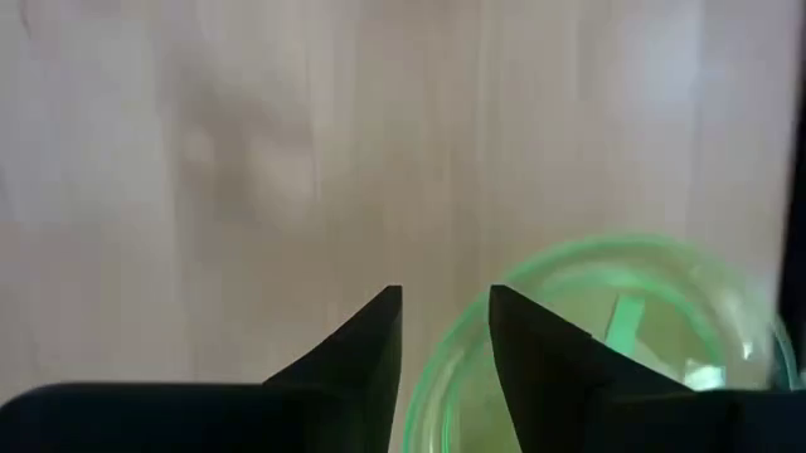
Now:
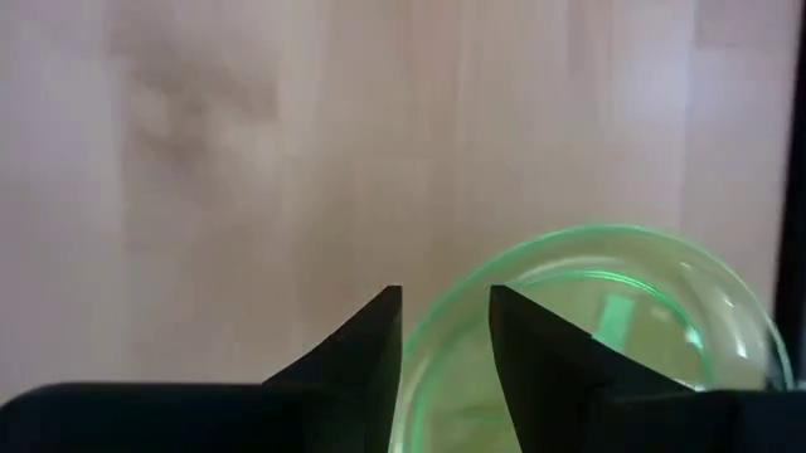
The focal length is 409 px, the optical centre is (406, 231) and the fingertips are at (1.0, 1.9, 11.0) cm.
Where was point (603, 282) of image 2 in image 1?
[617, 287]
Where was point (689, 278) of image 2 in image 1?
[698, 282]
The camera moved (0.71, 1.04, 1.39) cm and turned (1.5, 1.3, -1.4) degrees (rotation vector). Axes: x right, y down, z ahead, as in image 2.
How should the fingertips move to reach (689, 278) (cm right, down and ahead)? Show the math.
In image 1: (698, 282)
Lens distortion: small
Corrected for the turn = (698, 282) rotated by (-1.5, -1.3, 1.4) degrees = (684, 299)
Parallax in y = 299 - 278 = 21 px
Pixels from centre = 299 - 231 = 68 px
Depth = (focal length * move down - pixels from centre * move ahead) / parallax = (409 * 1.04 - 68 * 1.39) / 21 = (425.36 - 94.52) / 21 = 330.84 / 21 = 15.8 cm
Right of the camera ≈ 11.1 cm
Down from the camera ≈ 1.9 cm
Offset = (right, down, depth) - fingertips = (11.1, 1.9, 15.8) - (1.0, 1.9, 11.0) = (10.1, 0.0, 4.8) cm
If I closed now, would that point be between the fingertips? no
